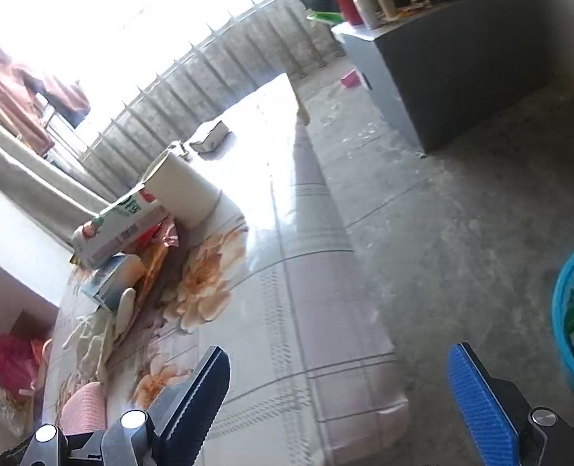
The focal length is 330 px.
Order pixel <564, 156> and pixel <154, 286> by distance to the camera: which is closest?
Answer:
pixel <154, 286>
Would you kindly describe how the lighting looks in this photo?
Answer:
Bright light from the window at the upper left is overexposed, while the right side of the room is fairly dim.
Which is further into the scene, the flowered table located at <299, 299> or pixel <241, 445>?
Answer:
the flowered table located at <299, 299>
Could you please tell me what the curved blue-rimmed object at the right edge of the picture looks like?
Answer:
It looks like a round blue container, such as a basin or basket, only partly in view.
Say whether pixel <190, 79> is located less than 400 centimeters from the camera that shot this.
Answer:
yes
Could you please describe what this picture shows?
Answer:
It shows a tilted view of a room with a grey floor and a table under a shiny floral cover, with assorted items along its far side near a bright barred window and two gripper fingers at the bottom.
